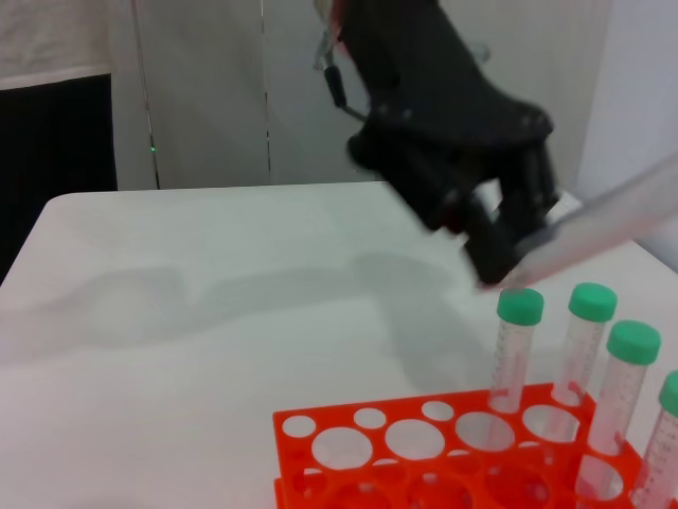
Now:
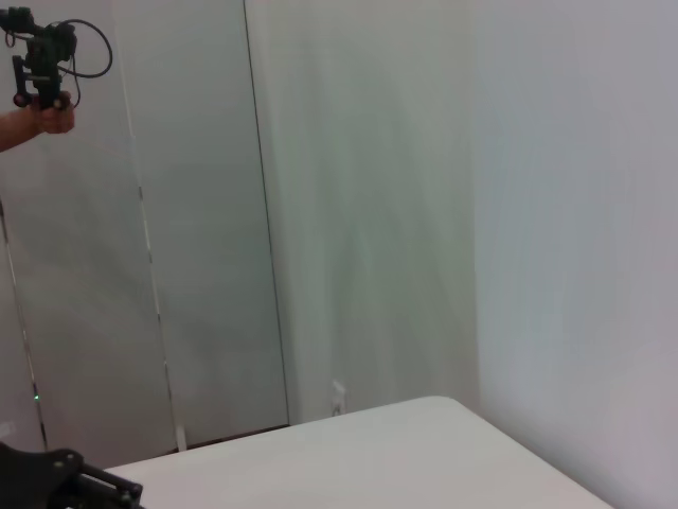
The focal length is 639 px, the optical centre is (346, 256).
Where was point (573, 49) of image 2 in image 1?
out of view
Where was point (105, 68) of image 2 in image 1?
out of view
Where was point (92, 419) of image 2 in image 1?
[200, 176]
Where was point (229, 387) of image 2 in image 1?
[322, 169]
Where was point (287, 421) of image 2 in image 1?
hidden
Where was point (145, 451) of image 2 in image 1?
hidden
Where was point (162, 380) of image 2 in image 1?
[263, 152]
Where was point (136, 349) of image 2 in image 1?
[242, 119]
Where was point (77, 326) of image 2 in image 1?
[192, 88]
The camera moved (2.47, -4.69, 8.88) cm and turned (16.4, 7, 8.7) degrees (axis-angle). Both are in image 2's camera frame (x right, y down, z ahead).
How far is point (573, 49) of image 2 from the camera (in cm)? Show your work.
Match in image 1: out of view, so can't triangulate
Estimated depth ≈ 62.6 cm
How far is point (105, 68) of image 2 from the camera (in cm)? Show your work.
Match in image 1: out of view, so can't triangulate
Estimated depth ≈ 158.7 cm
